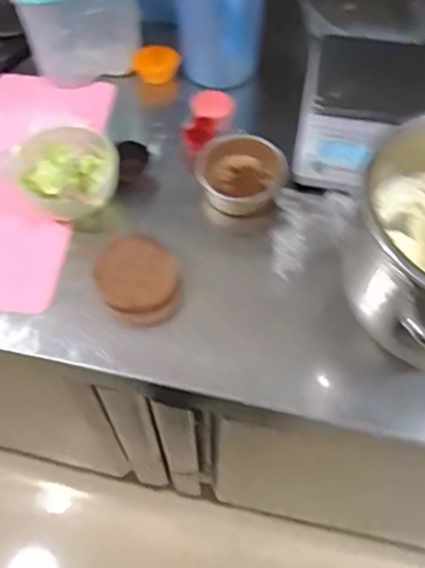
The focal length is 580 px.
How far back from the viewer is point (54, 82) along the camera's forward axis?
0.897m

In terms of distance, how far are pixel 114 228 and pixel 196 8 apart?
32.6cm

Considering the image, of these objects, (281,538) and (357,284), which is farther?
(281,538)

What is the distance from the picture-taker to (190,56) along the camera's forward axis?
0.860 metres

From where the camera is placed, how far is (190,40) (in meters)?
0.838

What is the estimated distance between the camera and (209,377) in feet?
2.533

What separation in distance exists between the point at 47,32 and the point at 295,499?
41.30 inches

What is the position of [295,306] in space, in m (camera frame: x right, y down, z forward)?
(0.108, 0.028, 0.749)

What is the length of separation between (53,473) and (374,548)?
76.7cm

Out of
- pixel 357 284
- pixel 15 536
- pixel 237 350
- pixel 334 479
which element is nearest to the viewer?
pixel 357 284

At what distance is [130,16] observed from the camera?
83.4cm

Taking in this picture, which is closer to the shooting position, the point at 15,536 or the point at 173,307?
the point at 173,307

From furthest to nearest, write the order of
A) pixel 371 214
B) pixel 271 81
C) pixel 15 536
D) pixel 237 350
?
pixel 15 536
pixel 271 81
pixel 237 350
pixel 371 214

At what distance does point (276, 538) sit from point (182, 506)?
227 millimetres

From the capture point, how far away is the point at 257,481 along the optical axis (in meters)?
1.289

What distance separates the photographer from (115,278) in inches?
25.74

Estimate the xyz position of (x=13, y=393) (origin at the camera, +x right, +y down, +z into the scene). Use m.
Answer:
(-0.482, 0.265, 1.402)

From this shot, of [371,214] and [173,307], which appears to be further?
[173,307]

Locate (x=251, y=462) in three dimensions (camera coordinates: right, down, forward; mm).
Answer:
(84, 385, 1263)

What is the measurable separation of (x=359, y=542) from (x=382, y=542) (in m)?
0.052

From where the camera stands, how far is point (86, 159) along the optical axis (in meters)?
0.768

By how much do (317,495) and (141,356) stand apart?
0.690 meters

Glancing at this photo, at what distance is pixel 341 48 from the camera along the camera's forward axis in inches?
31.33
